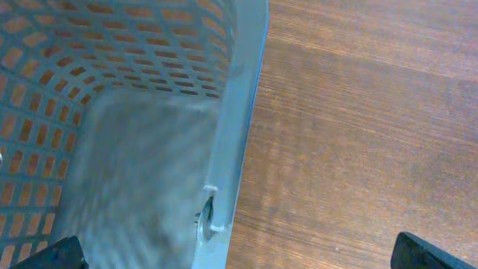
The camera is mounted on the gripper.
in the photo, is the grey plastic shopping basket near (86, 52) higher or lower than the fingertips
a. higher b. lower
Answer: a. higher
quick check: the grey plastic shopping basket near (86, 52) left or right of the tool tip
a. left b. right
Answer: a. left
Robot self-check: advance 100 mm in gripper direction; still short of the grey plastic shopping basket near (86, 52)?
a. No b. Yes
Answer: b. Yes
